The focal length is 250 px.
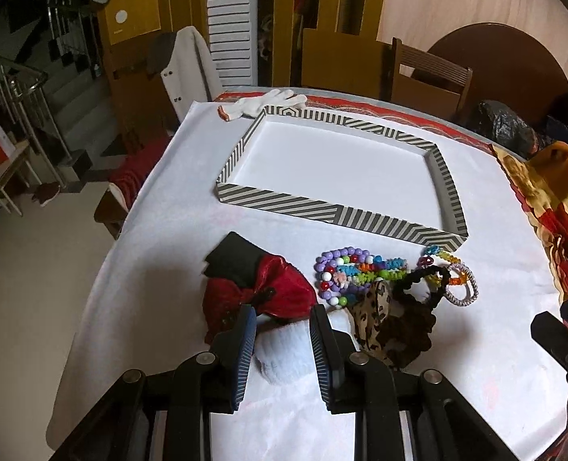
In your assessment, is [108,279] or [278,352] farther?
[108,279]

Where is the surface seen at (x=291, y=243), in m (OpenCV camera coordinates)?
(0.008, 0.015, 0.280)

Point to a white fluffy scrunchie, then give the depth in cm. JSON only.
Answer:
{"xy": [283, 352], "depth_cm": 17.7}

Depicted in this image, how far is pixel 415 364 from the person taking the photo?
19.9 cm

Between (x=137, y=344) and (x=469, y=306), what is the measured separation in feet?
1.273

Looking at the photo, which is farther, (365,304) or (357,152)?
(357,152)

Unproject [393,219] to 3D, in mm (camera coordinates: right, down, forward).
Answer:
(125, -14, 262)

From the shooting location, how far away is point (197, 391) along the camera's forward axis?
5.8 centimetres

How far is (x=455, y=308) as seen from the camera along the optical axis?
0.235m

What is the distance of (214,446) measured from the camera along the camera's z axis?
149 millimetres

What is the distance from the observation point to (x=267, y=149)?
0.383 metres

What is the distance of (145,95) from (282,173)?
0.873 meters

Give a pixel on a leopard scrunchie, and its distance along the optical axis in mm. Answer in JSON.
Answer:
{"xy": [375, 312], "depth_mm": 197}

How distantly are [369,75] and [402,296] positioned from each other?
94.7 cm

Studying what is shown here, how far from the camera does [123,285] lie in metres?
0.239

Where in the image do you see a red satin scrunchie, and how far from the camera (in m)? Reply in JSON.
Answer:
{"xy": [259, 290], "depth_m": 0.198}

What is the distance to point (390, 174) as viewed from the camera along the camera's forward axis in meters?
0.362

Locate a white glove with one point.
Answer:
[263, 101]

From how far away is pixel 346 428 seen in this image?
0.538 ft

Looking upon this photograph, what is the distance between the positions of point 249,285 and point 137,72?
1025 mm

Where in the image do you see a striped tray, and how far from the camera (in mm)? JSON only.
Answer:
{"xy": [323, 210], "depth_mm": 281}
